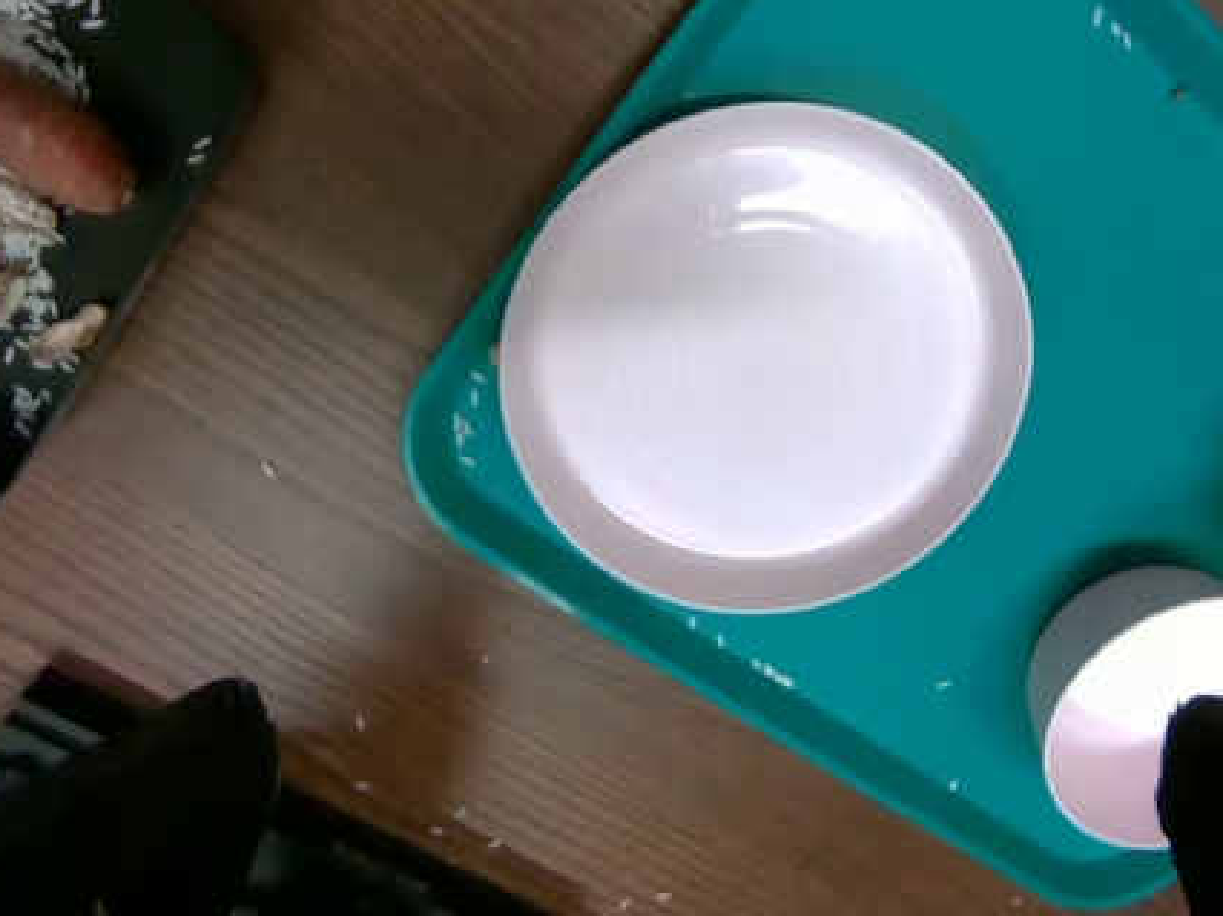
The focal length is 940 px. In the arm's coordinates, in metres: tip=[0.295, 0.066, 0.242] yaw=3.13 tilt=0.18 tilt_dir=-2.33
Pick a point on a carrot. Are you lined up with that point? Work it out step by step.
Carrot: at (12, 116)
Spot straight below the gripper: (636, 275)
Error right in the image ≈ -0.178 m
Error up in the image ≈ 0.054 m
Image right, in the arm's axes = (cos(yaw), sin(yaw)) = (cos(3.13), sin(3.13)) = (-1.000, 0.012)
Image up, in the arm's axes = (-sin(yaw), cos(yaw)) = (-0.012, -1.000)
Move = error right * image right + error up * image up = -0.178 * (-1.000, 0.012) + 0.054 * (-0.012, -1.000) = (0.177, -0.056) m
New position = tip + move = (0.295, 0.066) + (0.177, -0.056) = (0.472, 0.010) m
Length of the move = sqrt(0.177^2 + (-0.056)^2) = 0.186 m
Lined up (within 0.02 m)? 0.186 >= 0.02, so no
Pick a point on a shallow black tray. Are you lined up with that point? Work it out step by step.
Shallow black tray: at (173, 73)
Spot straight below the gripper: (636, 275)
Error right in the image ≈ -0.143 m
Error up in the image ≈ 0.066 m
Image right, in the arm's axes = (cos(yaw), sin(yaw)) = (cos(3.13), sin(3.13)) = (-1.000, 0.012)
Image up, in the arm's axes = (-sin(yaw), cos(yaw)) = (-0.012, -1.000)
Move = error right * image right + error up * image up = -0.143 * (-1.000, 0.012) + 0.066 * (-0.012, -1.000) = (0.142, -0.068) m
New position = tip + move = (0.295, 0.066) + (0.142, -0.068) = (0.437, -0.002) m
Length of the move = sqrt(0.142^2 + (-0.068)^2) = 0.157 m
Lined up (within 0.02 m)? 0.157 >= 0.02, so no
